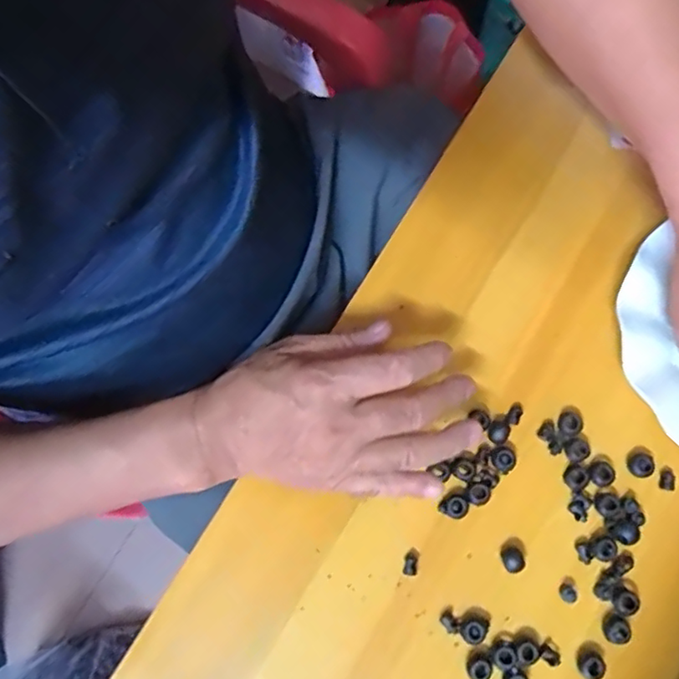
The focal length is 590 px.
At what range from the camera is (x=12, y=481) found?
1.071ft

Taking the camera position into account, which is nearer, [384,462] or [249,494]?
[384,462]

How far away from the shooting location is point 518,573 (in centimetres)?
36.4

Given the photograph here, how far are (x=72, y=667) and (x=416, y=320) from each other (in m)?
0.696

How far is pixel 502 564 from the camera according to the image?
0.365 meters

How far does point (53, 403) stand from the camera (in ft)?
1.284

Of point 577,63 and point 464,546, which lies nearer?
point 577,63

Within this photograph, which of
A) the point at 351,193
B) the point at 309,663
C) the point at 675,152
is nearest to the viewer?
the point at 675,152

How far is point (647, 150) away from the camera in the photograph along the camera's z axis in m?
0.323

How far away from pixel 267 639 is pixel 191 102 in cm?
31.2

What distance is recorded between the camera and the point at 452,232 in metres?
0.426

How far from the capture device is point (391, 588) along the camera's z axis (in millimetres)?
365

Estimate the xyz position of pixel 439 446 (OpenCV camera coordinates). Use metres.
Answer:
(0.056, 0.060, 0.327)

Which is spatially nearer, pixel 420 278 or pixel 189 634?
pixel 189 634

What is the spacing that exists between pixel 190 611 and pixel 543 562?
224mm

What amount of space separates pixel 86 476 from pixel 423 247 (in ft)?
0.874

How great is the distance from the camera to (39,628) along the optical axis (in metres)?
0.838

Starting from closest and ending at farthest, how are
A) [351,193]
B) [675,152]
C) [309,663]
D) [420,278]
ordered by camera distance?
[675,152], [309,663], [420,278], [351,193]

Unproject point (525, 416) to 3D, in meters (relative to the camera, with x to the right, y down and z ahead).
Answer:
(0.123, 0.051, 0.387)

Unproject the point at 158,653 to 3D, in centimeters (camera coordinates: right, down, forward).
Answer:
(-11.2, 19.4, 36.1)

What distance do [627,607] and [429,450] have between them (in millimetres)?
157

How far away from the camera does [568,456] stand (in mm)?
375

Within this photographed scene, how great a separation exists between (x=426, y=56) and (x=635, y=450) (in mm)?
616
